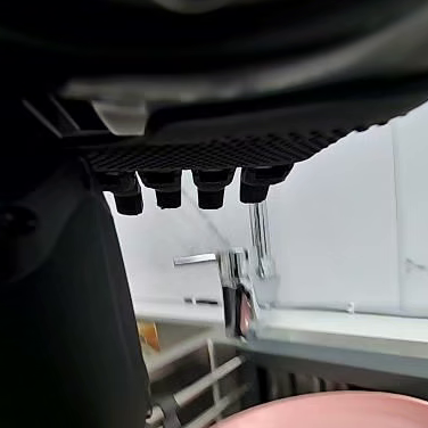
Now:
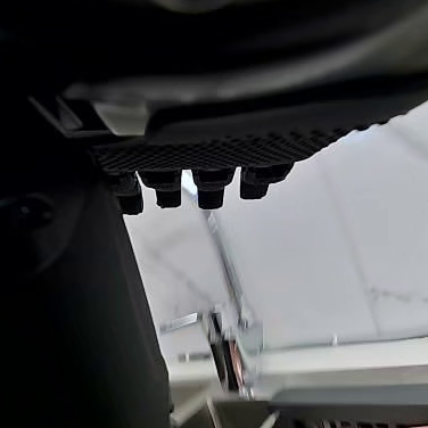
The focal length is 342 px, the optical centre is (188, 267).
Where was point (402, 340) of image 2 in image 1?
[424, 319]
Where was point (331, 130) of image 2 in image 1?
on the gripper
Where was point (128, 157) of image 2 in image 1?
on the gripper
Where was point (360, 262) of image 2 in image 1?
[400, 230]
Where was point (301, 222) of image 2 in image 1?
[345, 177]
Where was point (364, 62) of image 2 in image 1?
on the gripper
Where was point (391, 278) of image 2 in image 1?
out of view
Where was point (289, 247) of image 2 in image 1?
[326, 203]
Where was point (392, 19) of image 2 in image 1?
on the gripper
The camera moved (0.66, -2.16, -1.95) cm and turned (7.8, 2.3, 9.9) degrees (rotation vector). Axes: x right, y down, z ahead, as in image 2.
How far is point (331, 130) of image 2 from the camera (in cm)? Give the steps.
In image 1: it moves with the camera, so can't triangulate
Depth ≈ 6.1 cm
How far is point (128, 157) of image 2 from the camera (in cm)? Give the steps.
In image 1: it moves with the camera, so can't triangulate
Depth ≈ 6.7 cm
